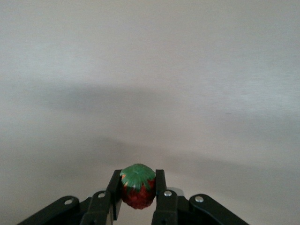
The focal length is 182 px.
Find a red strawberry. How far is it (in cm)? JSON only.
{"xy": [138, 189], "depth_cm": 13.3}
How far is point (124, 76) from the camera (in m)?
0.226
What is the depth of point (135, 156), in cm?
23.4
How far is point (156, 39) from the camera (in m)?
0.216
